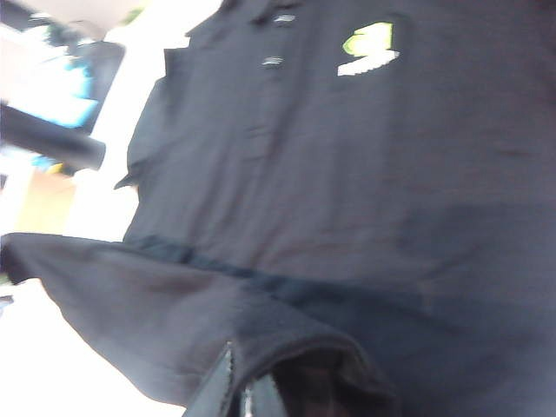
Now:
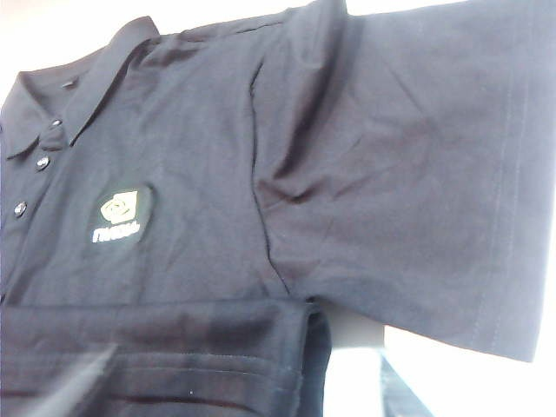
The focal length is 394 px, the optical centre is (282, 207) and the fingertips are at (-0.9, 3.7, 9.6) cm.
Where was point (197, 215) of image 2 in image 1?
[456, 29]
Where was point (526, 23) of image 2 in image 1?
out of view
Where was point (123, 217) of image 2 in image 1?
[370, 48]
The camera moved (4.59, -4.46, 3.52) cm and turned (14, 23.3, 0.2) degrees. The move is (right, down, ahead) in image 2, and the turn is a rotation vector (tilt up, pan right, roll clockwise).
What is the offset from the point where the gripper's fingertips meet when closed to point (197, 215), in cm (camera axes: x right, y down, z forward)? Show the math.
Match in image 1: (456, 29)
Lens distortion: small
With the camera's turn undone = (456, 29) rotated by (-14, -23.3, -0.2) degrees = (279, 145)
Disparity in x = 279 - 197 = 82 px
Pixels from centre = 279 - 282 = -3 px
Depth = (focal length * move right - pixels from centre * move ahead) / disparity = (394 * 4.59 - (-3) * 3.52) / 82 = (1808.46 - (-10.56)) / 82 = 1819.02 / 82 = 22.2 cm
Right of the camera = (x - centre x) * depth / focal length = (197 - 282) * 22.2 / 394 = -4.8 cm
Down from the camera = (y - centre y) * depth / focal length = (215 - 207) * 22.2 / 394 = 0.5 cm
From the fingertips = (right, down, depth) - fingertips = (-4.8, 0.5, 22.2) - (-0.9, 3.7, 9.6) = (-3.9, -3.2, 12.6) cm
Between the fingers? no
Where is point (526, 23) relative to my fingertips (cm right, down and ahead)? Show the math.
Match in image 1: out of view, so can't triangulate
Depth by eye ≈ 19.1 cm
Right of the camera = (x - centre x) * depth / focal length = (526 - 282) * 19.1 / 394 = 11.8 cm
Down from the camera = (y - centre y) * depth / focal length = (23 - 207) * 19.1 / 394 = -8.9 cm
From the fingertips = (right, down, depth) - fingertips = (11.8, -8.9, 19.1) - (-0.9, 3.7, 9.6) = (12.7, -12.6, 9.5) cm
Between the fingers? no
